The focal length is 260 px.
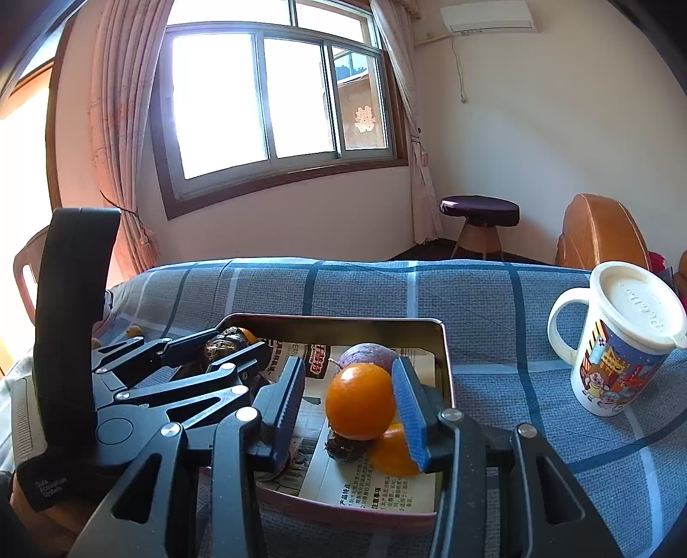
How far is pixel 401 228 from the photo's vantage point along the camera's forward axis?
214.6 cm

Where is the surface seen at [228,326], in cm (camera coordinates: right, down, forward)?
(-11.4, 2.9, 23.7)

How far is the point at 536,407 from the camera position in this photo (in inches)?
6.03

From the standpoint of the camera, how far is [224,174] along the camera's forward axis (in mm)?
1110

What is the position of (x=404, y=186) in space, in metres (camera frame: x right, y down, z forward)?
(0.483, -0.910, 2.032)

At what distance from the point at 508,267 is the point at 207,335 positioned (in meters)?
0.28

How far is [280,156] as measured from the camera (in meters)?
1.31

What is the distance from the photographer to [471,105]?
1596mm

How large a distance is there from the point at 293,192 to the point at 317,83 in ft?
2.74

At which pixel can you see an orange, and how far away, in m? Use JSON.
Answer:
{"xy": [360, 401], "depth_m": 0.116}

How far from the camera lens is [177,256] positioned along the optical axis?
40.18 inches

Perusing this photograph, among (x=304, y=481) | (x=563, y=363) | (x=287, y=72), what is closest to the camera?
(x=304, y=481)

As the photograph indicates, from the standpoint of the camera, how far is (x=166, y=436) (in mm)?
58

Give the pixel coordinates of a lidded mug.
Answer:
(623, 339)

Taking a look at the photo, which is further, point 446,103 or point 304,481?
point 446,103

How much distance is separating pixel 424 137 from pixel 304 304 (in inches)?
93.72

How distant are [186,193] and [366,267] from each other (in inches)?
45.29

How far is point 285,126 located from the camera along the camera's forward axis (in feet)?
4.23

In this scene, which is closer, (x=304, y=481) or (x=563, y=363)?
(x=304, y=481)
